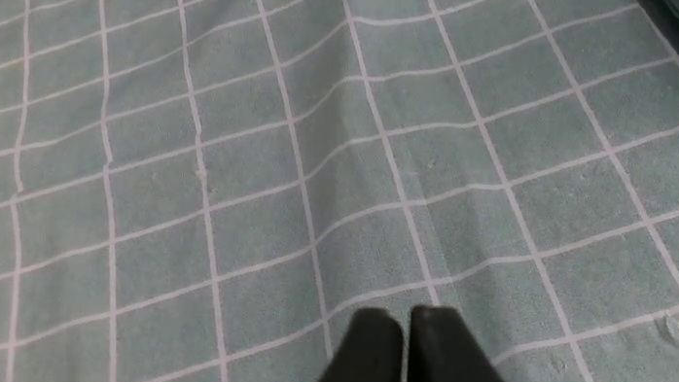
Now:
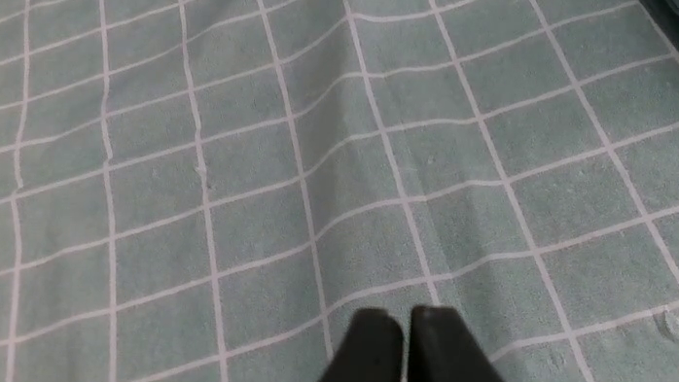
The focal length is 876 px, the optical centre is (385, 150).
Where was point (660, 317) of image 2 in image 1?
[661, 321]
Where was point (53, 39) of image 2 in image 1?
[53, 42]
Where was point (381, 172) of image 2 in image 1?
[382, 176]
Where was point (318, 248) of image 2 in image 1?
[318, 252]
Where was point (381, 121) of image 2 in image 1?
[382, 124]
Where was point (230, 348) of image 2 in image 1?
[230, 352]
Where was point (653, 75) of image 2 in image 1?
[654, 78]
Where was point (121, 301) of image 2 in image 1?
[121, 305]
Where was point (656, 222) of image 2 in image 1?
[657, 226]
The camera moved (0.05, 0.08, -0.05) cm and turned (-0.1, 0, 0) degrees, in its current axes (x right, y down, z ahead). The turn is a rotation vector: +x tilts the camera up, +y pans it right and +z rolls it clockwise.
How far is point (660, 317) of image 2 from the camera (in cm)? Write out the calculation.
Same point in image 1: (661, 321)
Lens distortion: small
Corrected for the turn = (661, 321) rotated by (0.1, 0, 0) degrees = (661, 319)
Disparity in y = 319 - 317 = 2 px, too small to triangulate
Depth ≈ 33.3 cm
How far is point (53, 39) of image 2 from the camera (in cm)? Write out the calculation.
Same point in image 1: (53, 42)
Lens distortion: small
Corrected for the turn = (53, 42) rotated by (0.1, 0, 0) degrees = (53, 40)
Disparity in y = 40 - 39 = 1 px, too small to triangulate
Depth ≈ 52.1 cm
